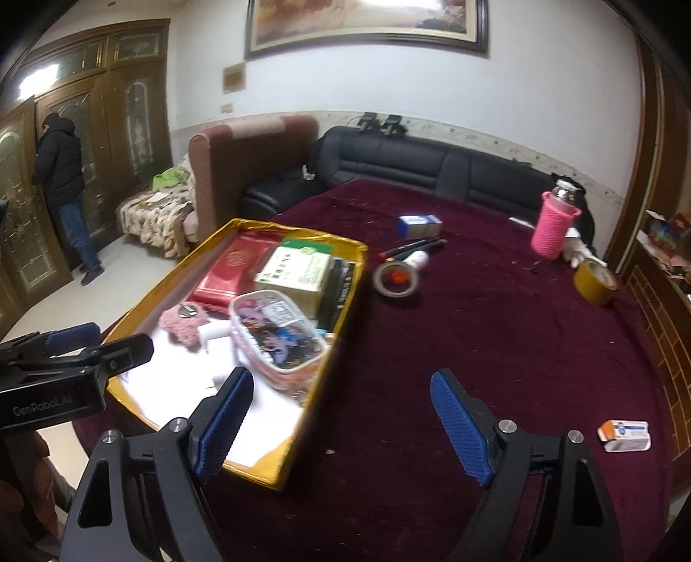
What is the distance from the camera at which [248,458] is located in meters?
0.179

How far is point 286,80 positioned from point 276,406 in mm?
2290

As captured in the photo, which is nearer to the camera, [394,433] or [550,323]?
[394,433]

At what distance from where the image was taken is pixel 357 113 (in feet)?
5.083

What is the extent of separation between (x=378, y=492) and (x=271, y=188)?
1.493m

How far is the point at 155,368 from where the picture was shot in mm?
227

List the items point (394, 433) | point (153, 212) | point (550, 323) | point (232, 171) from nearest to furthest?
point (394, 433), point (550, 323), point (232, 171), point (153, 212)

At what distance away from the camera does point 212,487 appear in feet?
0.511

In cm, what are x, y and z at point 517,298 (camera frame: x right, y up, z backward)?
(28.7, -0.1, -36.4)

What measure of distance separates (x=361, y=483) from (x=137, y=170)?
3.431 m

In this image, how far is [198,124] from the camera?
6.897ft

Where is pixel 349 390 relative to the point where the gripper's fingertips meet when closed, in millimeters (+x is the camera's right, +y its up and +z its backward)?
(6, -51, -114)

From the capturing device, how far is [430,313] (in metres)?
0.332

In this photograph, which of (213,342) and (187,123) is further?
(187,123)

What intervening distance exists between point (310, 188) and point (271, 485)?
1.589 m

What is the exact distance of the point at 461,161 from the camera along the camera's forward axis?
1280mm

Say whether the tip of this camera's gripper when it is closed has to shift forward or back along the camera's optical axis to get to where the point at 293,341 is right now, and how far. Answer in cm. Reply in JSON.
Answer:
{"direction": "forward", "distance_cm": 10.5}

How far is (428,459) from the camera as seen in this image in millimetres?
189

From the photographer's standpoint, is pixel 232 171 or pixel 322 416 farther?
pixel 232 171

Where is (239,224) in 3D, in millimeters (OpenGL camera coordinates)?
(-165, 120, -396)

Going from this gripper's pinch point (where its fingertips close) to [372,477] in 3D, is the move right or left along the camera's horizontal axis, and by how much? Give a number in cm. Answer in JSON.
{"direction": "right", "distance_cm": 2.4}

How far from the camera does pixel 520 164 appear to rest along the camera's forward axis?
119.3 centimetres

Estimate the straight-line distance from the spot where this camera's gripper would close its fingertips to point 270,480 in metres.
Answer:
0.094

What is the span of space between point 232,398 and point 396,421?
0.175 meters

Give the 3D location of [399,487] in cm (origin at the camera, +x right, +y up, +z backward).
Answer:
(4.7, -15.2, -17.0)

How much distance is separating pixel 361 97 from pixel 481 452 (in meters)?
2.014

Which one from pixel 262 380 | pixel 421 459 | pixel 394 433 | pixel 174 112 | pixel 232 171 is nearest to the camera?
pixel 421 459
